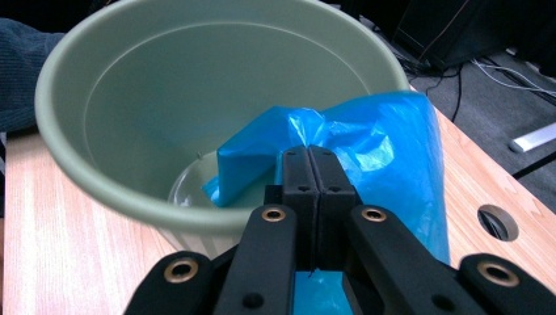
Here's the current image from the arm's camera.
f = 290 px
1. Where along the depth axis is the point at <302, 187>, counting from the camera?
8.2 centimeters
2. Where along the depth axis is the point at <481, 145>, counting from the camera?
130.1 centimeters
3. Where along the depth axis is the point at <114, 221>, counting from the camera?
30.9 centimeters
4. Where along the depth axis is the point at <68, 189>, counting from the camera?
32.5 centimeters
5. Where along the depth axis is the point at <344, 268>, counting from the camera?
7.8 centimeters
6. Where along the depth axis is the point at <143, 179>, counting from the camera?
24.5 centimeters
